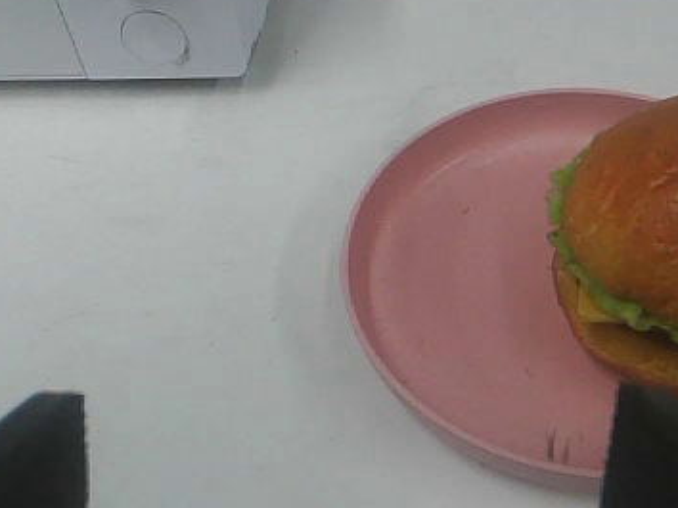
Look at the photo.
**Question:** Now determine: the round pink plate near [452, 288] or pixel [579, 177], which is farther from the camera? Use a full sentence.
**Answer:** Out of the round pink plate near [452, 288] and pixel [579, 177], the one further from the camera is the round pink plate near [452, 288].

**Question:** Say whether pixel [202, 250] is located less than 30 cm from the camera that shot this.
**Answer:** No

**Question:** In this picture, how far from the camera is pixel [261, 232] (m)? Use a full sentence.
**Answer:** The camera sees pixel [261, 232] at a depth of 0.481 m.

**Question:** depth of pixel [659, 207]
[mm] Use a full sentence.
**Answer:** Pixel [659, 207] sits 342 mm from the camera.

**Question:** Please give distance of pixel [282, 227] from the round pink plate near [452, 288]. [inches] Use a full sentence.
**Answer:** The estimated distance from the round pink plate near [452, 288] to pixel [282, 227] is 3.7 in.

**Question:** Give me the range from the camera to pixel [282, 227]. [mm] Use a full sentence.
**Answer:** The depth of pixel [282, 227] is 482 mm.

